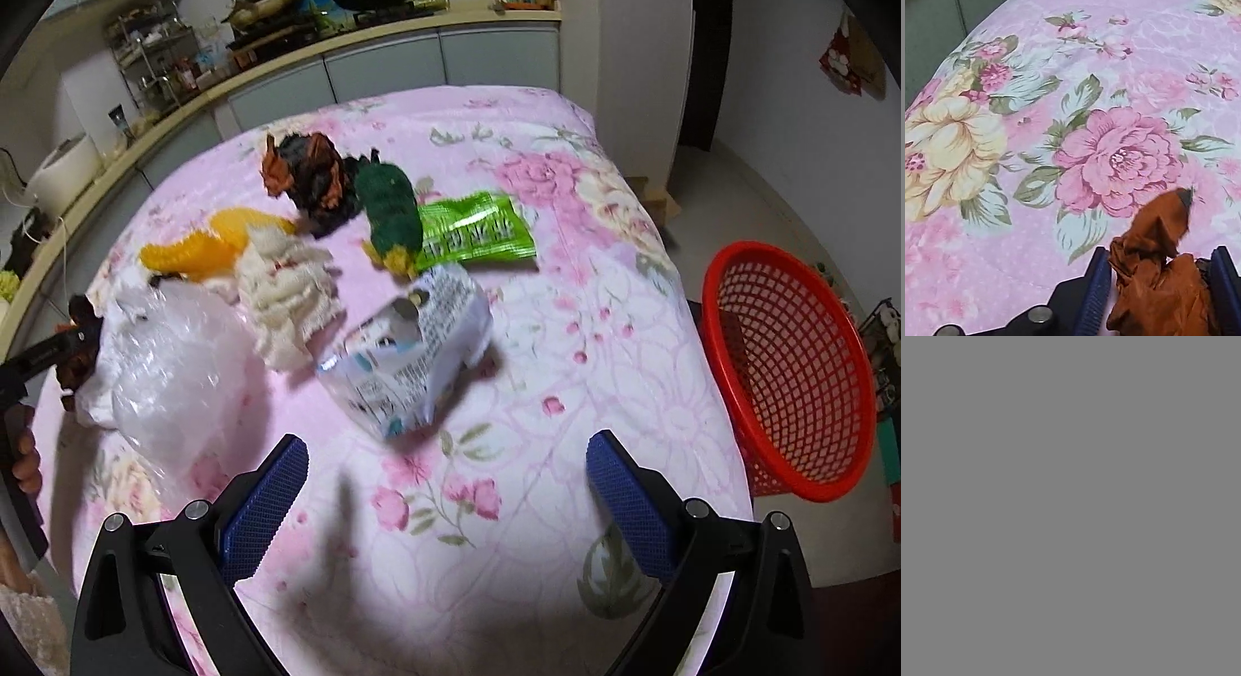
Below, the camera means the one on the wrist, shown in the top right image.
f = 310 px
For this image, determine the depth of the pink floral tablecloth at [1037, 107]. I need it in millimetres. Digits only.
216

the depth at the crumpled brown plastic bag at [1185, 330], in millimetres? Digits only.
86

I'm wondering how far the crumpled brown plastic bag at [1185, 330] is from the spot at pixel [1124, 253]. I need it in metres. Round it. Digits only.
0.04

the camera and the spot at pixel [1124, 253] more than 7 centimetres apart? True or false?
True.

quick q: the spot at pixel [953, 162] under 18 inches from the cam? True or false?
True.

